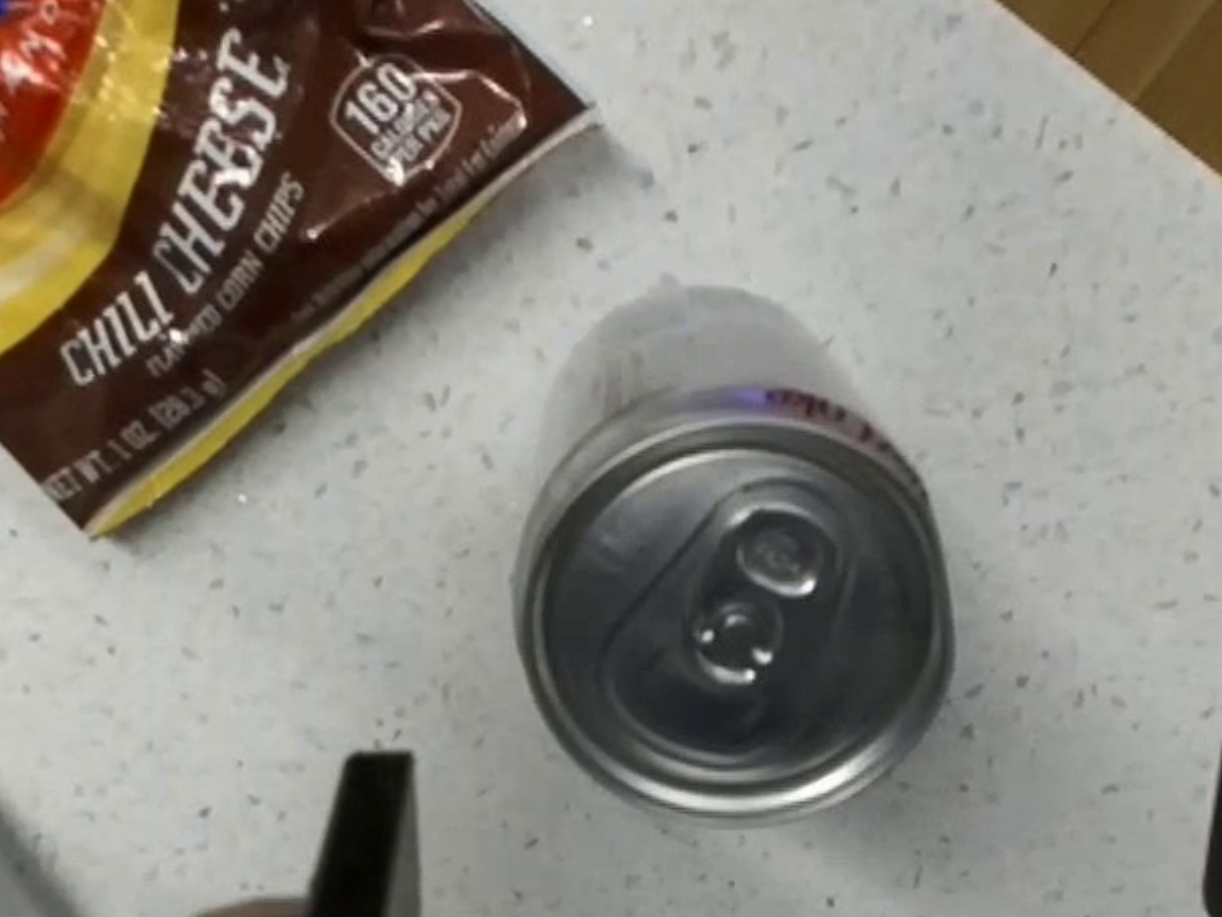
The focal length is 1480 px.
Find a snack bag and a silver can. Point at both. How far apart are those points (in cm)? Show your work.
Snack bag: at (132, 138), depth ≈ 23.5 cm
Silver can: at (735, 614), depth ≈ 17.6 cm
Difference in the image plane ≈ 11.6 cm
Depth difference = 23.5 − 17.6 = 5.9 cm
Straight-line distance = √(difference in the image plane² + depth difference²) = √(11.6² + 5.9²) = 13.0 cm
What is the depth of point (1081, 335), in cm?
26.0
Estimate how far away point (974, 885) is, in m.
0.298
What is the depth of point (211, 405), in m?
0.256
